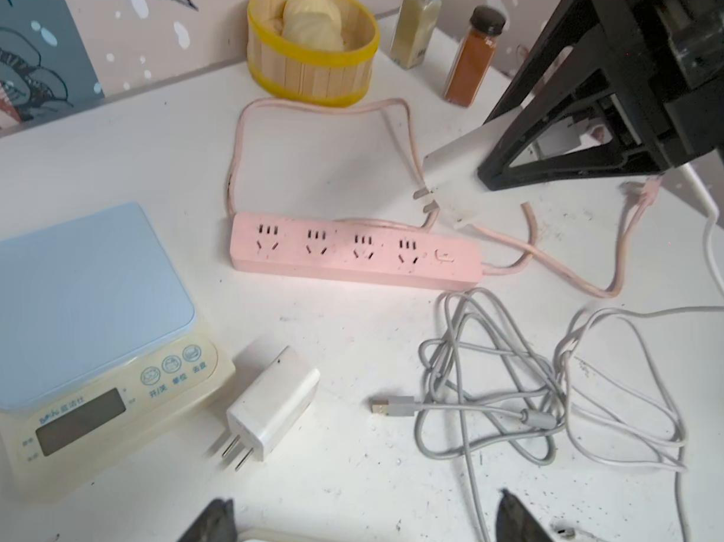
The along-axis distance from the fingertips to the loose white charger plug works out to 12.9 centimetres.
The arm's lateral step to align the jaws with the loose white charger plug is 5.1 centimetres left.
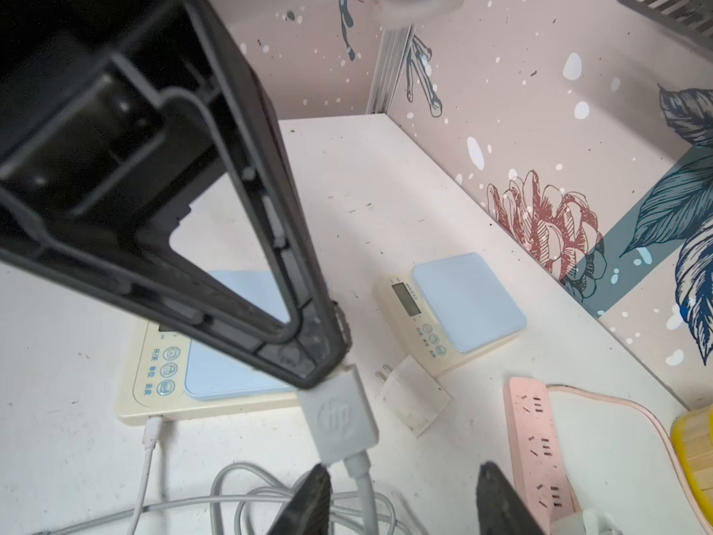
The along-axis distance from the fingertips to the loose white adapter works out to 16.8 centimetres.
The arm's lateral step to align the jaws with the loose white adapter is 0.9 centimetres right.
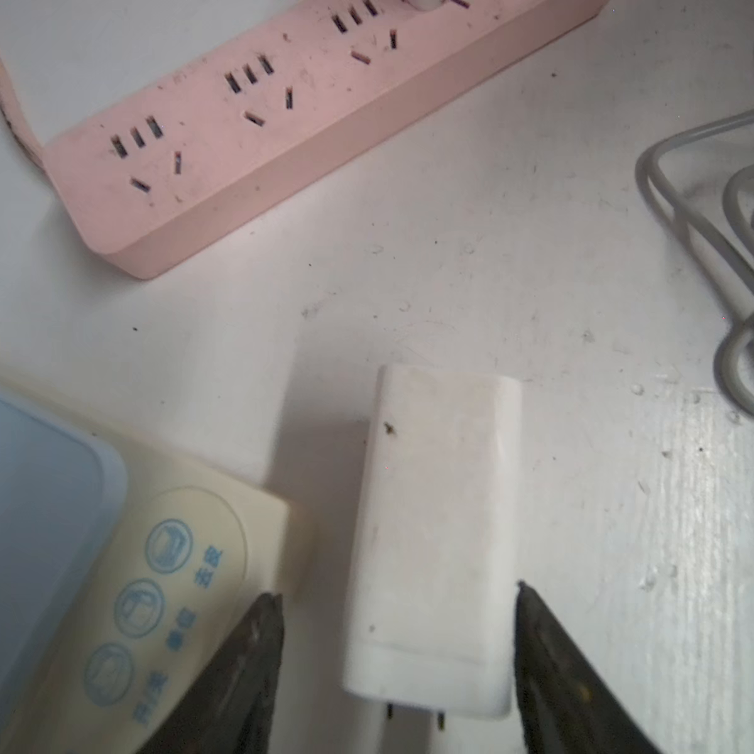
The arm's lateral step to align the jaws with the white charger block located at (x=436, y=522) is 0.8 centimetres right.
